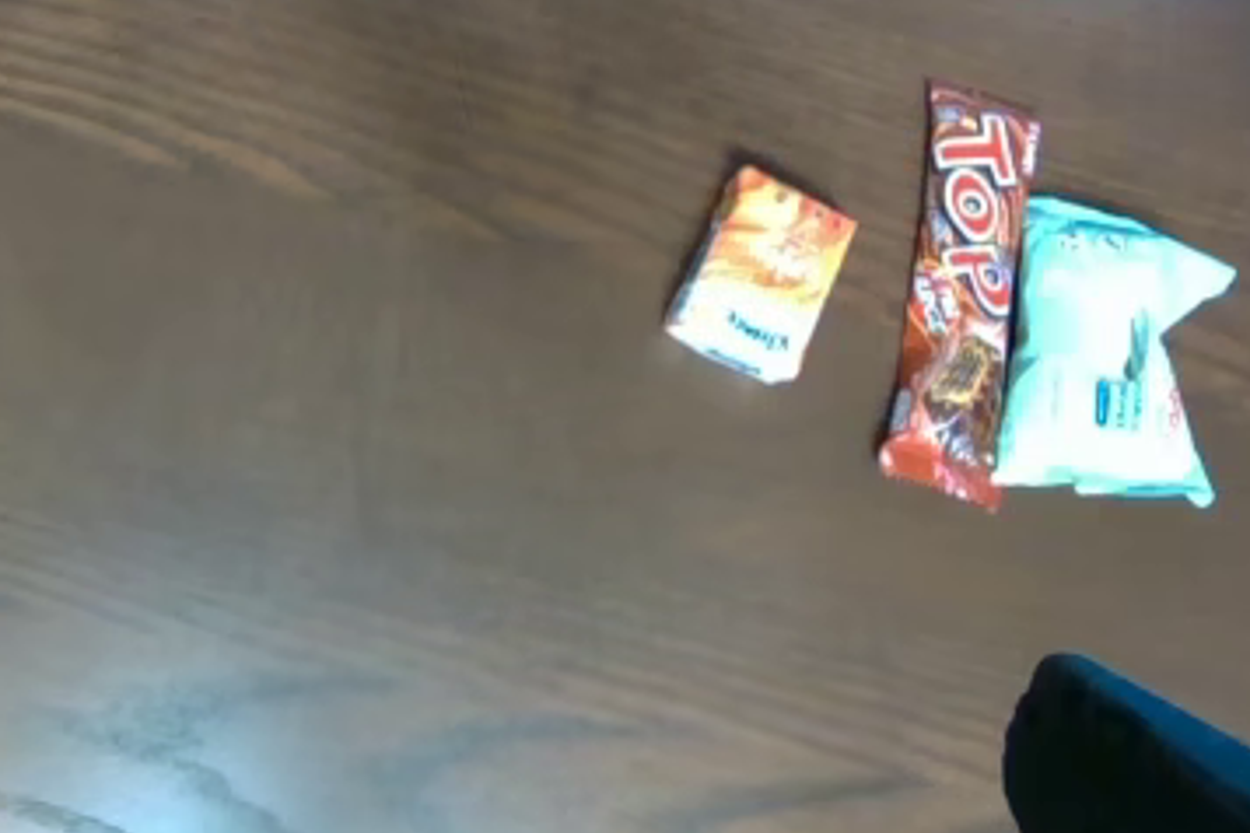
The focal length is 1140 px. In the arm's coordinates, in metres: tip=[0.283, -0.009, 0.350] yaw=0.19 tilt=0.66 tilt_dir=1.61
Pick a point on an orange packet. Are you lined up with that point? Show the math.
Orange packet: pixel (761, 278)
Where the gripper would land if lowered vertically: (346, 573)
Error right in the image ~ 0.161 m
Error up in the image ~ 0.119 m
Image right, in the arm's axes = (cos(yaw), sin(yaw)) = (cos(0.19), sin(0.19)) = (0.982, 0.189)
Image up, in the arm's axes = (-sin(yaw), cos(yaw)) = (-0.189, 0.982)
Move = error right * image right + error up * image up = 0.161 * (0.982, 0.189) + 0.119 * (-0.189, 0.982) = (0.136, 0.147) m
Target = tip + move = (0.283, -0.009) + (0.136, 0.147) = (0.419, 0.138) m
Length of the move = sqrt(0.136**2 + 0.147**2) = 0.200 m
Lined up (within 0.02 m)? 0.200 >= 0.02, so no
